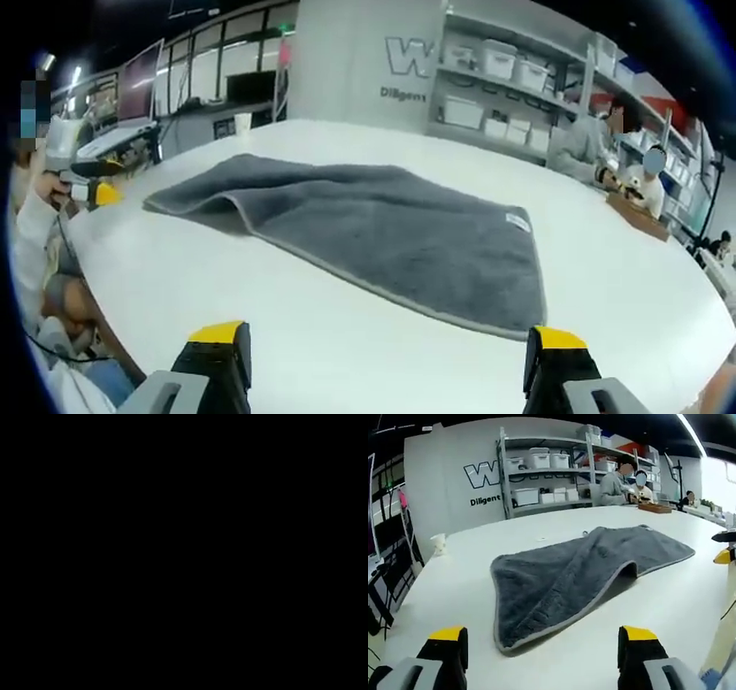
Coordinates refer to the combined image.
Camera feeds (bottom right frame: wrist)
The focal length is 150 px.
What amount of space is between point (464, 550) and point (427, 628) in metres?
0.420

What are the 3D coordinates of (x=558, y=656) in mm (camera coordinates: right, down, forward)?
(10, 128, 159)

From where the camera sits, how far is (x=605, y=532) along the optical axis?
56.7 centimetres

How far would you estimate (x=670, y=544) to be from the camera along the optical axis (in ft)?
1.444

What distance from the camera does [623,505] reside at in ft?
4.848

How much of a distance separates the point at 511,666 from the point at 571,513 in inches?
41.88

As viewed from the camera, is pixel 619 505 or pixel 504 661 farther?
pixel 619 505

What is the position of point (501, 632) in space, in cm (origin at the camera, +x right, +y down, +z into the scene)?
(-6.9, 11.2, 18.3)

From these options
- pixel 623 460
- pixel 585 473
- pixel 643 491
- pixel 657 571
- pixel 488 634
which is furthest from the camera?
pixel 585 473

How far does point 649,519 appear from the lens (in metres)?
0.844

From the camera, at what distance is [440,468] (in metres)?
1.730

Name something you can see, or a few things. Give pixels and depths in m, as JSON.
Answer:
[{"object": "grey towel", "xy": [574, 577], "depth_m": 0.305}, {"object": "white table", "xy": [451, 598], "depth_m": 0.272}, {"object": "wooden tray", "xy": [656, 508], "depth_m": 1.105}, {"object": "paper cup", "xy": [438, 543], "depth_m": 0.503}]

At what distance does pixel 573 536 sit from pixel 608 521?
0.329 meters

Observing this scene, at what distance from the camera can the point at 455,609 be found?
0.784 ft

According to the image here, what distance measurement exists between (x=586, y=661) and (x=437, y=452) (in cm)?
298.8

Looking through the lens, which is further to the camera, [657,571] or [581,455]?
[581,455]

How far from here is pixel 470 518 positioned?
2.340 m

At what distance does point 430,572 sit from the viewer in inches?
15.39
